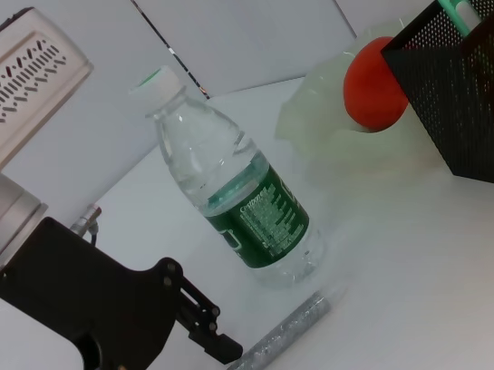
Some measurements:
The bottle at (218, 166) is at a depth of 35.8 cm.
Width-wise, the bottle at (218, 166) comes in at 5.8 cm.
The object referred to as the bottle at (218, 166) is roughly 17.7 cm long.
